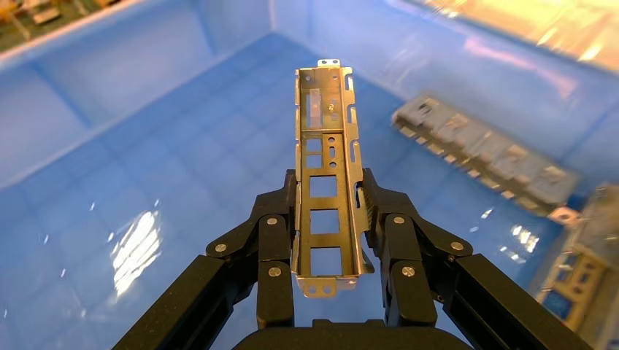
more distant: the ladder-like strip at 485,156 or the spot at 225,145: the spot at 225,145
